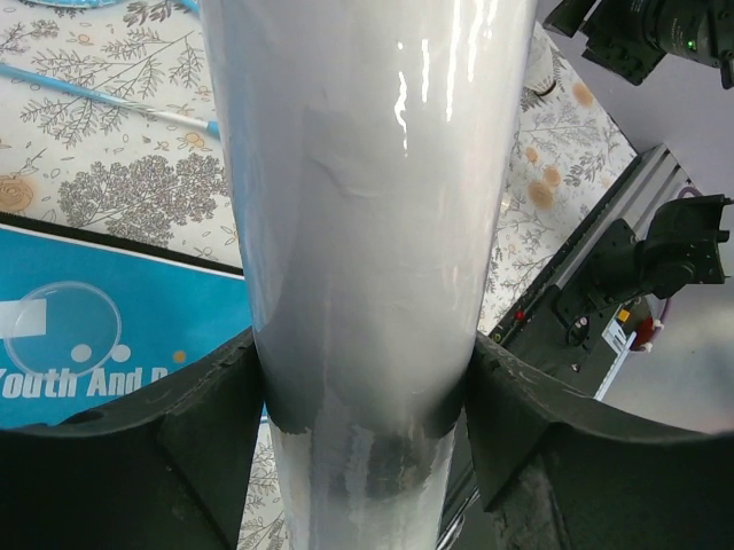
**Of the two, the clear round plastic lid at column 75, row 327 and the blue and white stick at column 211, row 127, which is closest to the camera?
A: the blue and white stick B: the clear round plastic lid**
B: the clear round plastic lid

